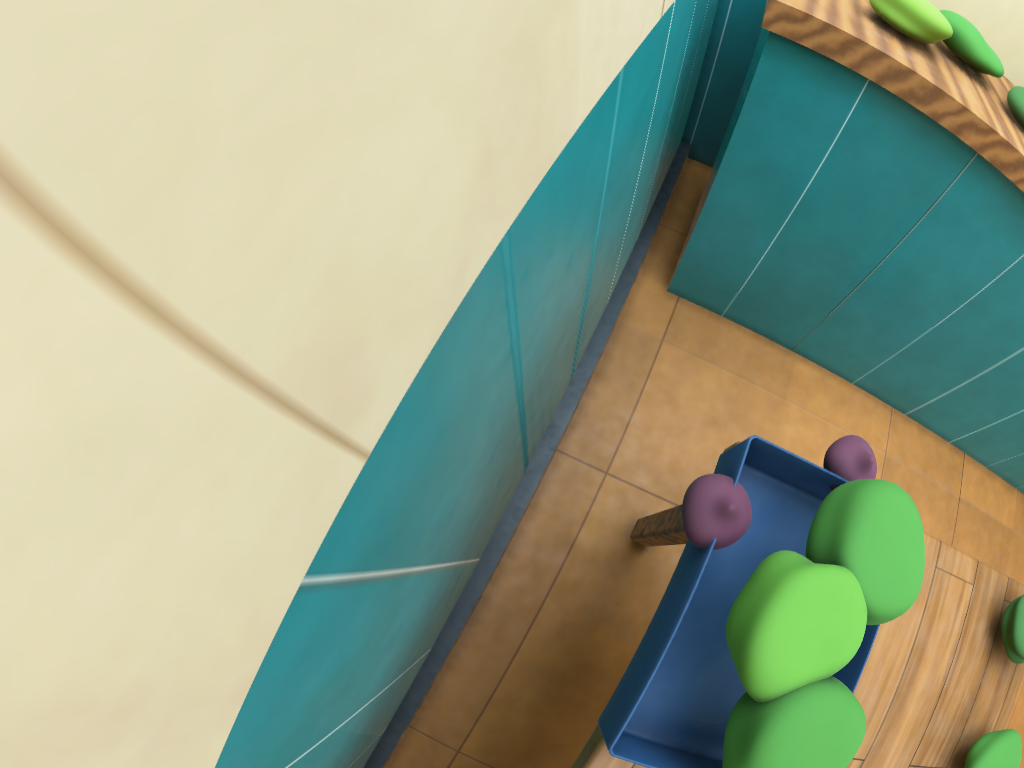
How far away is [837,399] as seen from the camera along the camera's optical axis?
1402 millimetres

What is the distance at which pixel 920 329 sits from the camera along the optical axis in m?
1.01

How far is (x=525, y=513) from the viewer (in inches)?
52.70

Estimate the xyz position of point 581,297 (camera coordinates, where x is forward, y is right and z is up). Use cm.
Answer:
(88.5, 13.6, 17.0)

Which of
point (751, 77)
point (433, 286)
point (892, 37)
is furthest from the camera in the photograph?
point (751, 77)

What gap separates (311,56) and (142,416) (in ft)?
0.42

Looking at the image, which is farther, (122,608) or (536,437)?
(536,437)

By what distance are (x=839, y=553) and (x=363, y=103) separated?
0.50m

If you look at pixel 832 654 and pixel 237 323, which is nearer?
pixel 237 323

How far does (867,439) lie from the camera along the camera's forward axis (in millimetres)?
1340

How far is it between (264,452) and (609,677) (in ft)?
4.37

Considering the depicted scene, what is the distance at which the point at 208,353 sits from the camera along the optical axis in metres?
0.14

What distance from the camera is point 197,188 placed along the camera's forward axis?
103mm

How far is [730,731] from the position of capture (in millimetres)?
328

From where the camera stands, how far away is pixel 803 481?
20.41 inches

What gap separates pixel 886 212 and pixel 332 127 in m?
1.23

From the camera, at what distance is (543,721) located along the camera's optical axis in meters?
1.11

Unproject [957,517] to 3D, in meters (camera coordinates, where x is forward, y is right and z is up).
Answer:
(1.187, 1.815, -0.544)

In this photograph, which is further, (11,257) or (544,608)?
(544,608)

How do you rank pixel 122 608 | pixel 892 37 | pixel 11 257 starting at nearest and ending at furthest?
1. pixel 11 257
2. pixel 122 608
3. pixel 892 37

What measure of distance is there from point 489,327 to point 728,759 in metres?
0.49

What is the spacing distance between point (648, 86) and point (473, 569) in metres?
1.20

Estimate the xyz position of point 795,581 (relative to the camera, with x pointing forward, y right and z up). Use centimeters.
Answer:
(33.1, 25.3, -17.7)
